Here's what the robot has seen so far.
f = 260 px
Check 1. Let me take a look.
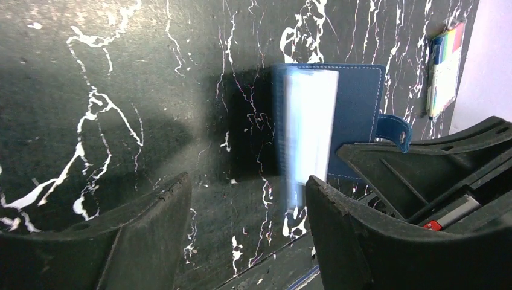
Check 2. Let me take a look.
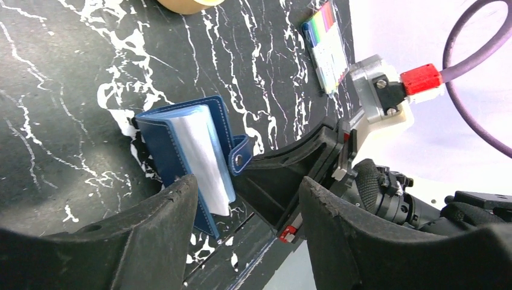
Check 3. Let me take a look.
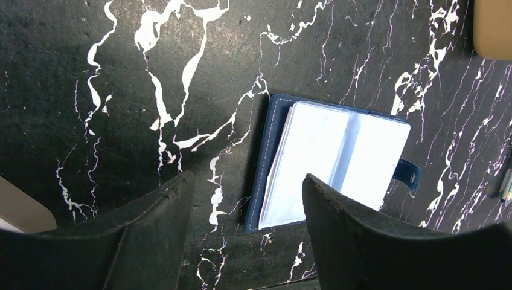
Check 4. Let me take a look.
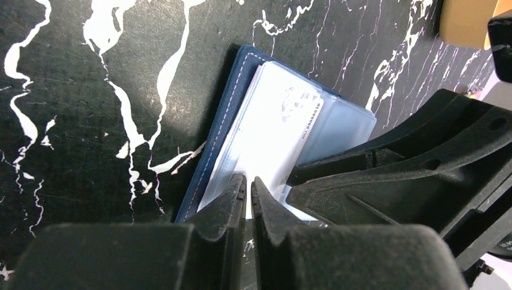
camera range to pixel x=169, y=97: 11 centimetres
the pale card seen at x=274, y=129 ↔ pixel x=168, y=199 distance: 7 centimetres
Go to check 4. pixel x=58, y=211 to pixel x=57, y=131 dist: 3 centimetres
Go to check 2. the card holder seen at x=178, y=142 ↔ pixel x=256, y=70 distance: 19 centimetres
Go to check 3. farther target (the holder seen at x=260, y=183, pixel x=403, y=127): pixel x=403, y=127
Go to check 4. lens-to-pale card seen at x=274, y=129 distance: 15 centimetres
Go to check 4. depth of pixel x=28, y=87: 8 centimetres
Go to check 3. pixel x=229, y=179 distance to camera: 18 centimetres
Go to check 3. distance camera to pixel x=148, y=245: 8 centimetres
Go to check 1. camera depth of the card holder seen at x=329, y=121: 19 centimetres
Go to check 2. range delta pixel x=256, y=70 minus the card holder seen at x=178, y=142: 15 centimetres
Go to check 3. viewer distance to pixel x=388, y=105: 24 centimetres
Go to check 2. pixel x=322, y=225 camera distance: 10 centimetres
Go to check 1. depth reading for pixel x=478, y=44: 54 centimetres
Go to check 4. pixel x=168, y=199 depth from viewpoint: 13 centimetres
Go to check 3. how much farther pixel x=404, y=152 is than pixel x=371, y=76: 6 centimetres
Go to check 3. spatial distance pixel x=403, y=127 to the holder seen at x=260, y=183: 14 centimetres
